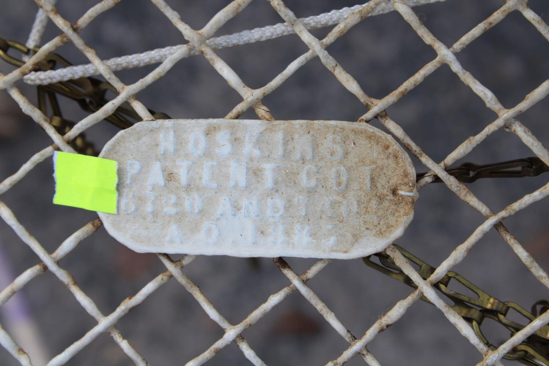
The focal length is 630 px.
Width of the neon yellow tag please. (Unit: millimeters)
roughly 16 mm
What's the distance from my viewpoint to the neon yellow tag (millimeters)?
roughly 187 mm
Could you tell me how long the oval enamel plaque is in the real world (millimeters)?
roughly 86 mm
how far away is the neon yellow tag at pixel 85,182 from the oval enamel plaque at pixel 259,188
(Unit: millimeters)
roughly 52 mm
